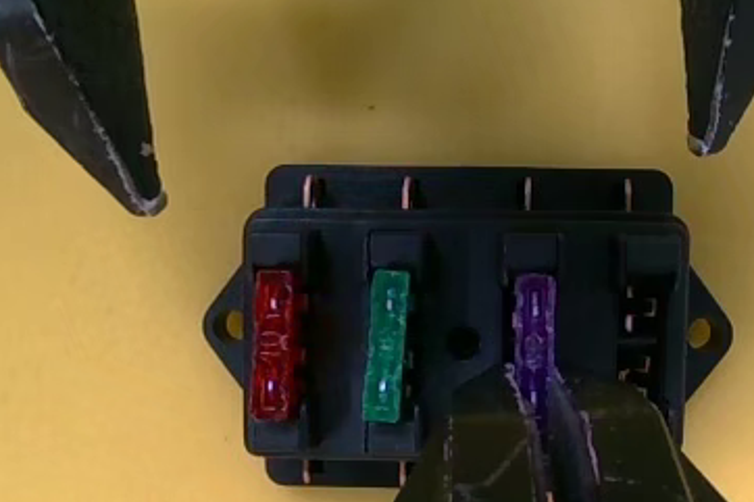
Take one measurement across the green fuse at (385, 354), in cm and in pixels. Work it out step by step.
Actual size ~ 2.2 cm
Edge pixels: (380, 422), (392, 271)
Size in the image = sqrt((392 - 380)**2 + (422 - 271)**2) = 151 px
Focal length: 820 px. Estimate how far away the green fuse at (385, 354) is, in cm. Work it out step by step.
Depth = focal length * actual size / size in the image = 820 * 2.2 / 151 = 11.9 cm
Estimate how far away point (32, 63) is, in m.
0.089
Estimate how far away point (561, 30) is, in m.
0.139
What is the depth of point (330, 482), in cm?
13.5
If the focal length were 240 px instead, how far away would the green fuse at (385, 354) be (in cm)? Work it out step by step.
Depth = focal length * actual size / size in the image = 240 * 2.2 / 151 = 3.5 cm
